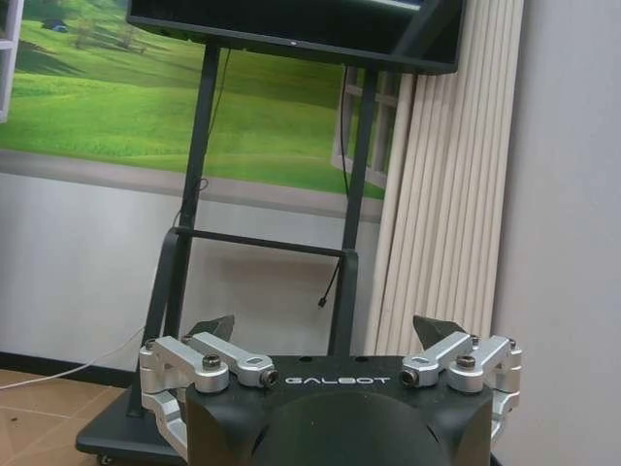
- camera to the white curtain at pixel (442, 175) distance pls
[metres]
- roughly 1.192 metres
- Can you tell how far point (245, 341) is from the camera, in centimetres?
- roughly 132.0 centimetres
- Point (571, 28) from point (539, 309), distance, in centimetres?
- roughly 75.6 centimetres
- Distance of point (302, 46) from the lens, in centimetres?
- roughly 108.5 centimetres
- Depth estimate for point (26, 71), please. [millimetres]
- roughly 1341 millimetres
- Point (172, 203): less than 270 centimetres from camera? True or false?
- true
